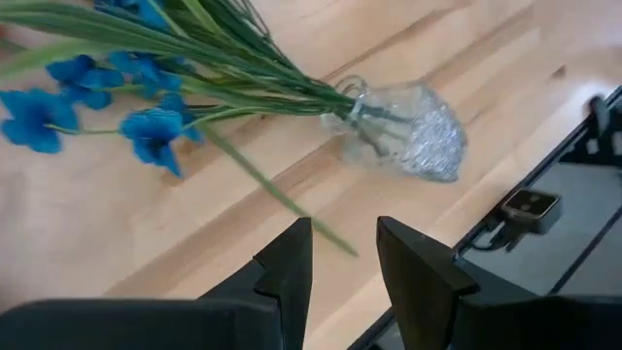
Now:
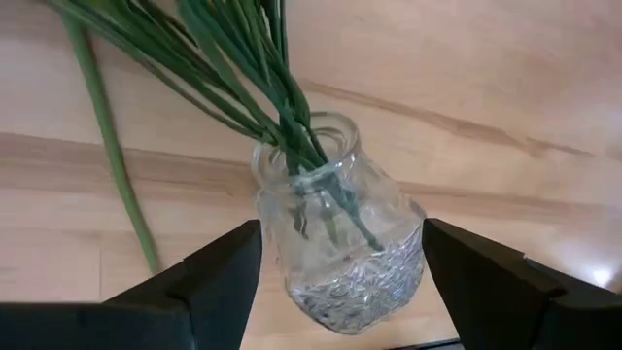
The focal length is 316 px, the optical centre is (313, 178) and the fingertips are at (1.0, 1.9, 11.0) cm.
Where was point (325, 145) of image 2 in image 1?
[351, 94]
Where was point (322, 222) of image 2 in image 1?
[382, 133]
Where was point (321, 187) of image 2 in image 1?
[361, 114]
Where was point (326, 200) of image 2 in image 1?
[369, 119]
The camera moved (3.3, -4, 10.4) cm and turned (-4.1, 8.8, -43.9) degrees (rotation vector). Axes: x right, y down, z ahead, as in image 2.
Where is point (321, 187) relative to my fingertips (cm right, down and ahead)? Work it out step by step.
Same point in image 1: (361, 114)
Lens distortion: small
Without the rotation = (361, 114) rotated by (4.1, -8.8, 43.9) degrees = (356, 127)
Parallax in y = 127 - 187 = -60 px
Pixels from centre = 127 - 178 = -51 px
Depth = (focal length × move down - pixels from centre × move ahead) / parallax = (316 × (-4) - (-51) × 10.4) / (-60) = (-1264 - (-530.4)) / (-60) = -733.6 / (-60) = 12.2 cm
Right of the camera = (x - centre x) × depth / focal length = (321 - 313) × 12.2 / 316 = 0.3 cm
Down from the camera = (y - centre y) × depth / focal length = (187 - 178) × 12.2 / 316 = 0.3 cm
Offset = (right, down, depth) - fingertips = (0.3, 0.3, 12.2) - (1.0, 1.9, 11.0) = (-0.7, -1.6, 1.2) cm
Between the fingers? no
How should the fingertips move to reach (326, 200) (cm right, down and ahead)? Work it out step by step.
Same point in image 1: (369, 119)
Lens distortion: small
Without the rotation = (369, 119) rotated by (4.1, -8.8, 43.9) degrees = (358, 136)
Parallax in y = 136 - 200 = -64 px
Pixels from centre = 136 - 178 = -42 px
Depth = (focal length × move down - pixels from centre × move ahead) / parallax = (316 × (-4) - (-42) × 10.4) / (-64) = (-1264 - (-436.8)) / (-64) = -827.2 / (-64) = 12.9 cm
Right of the camera = (x - centre x) × depth / focal length = (326 - 313) × 12.9 / 316 = 0.5 cm
Down from the camera = (y - centre y) × depth / focal length = (200 - 178) × 12.9 / 316 = 0.9 cm
Offset = (right, down, depth) - fingertips = (0.5, 0.9, 12.9) - (1.0, 1.9, 11.0) = (-0.5, -1.0, 1.9) cm
Between the fingers? no
